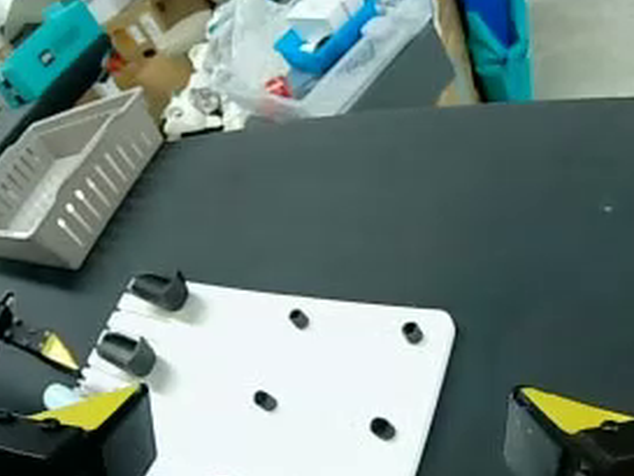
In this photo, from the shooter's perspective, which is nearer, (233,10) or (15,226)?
(15,226)

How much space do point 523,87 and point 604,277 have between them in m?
1.179

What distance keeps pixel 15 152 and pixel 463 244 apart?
0.760 meters

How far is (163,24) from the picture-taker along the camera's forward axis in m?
2.645

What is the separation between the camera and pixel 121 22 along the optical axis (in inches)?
101.38

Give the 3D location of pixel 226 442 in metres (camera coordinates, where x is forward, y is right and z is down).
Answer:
(0.292, -0.058, 0.132)

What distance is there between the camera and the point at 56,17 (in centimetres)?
127.1

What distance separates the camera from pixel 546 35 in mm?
1672

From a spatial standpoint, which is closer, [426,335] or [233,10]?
[426,335]

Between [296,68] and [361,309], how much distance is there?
61.3 cm

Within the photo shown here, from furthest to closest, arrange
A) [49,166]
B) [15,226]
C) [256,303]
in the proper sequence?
[49,166], [15,226], [256,303]

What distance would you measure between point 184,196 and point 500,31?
1.056 meters

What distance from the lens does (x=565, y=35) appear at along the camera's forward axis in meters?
1.625

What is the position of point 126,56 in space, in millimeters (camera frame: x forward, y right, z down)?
(2683, -1170, -1091)

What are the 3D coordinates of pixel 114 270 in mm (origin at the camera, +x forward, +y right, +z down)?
(481, -211, 35)

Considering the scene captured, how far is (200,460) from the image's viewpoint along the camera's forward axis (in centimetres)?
29.1

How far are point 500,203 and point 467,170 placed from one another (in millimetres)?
45

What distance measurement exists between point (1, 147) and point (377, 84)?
108.6 cm

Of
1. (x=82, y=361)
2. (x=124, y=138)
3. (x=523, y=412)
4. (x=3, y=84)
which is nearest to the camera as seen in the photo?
(x=523, y=412)

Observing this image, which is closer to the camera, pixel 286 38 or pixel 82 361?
pixel 82 361

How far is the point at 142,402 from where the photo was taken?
0.353 ft

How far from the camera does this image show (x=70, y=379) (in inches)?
15.93

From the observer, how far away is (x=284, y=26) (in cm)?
103.0
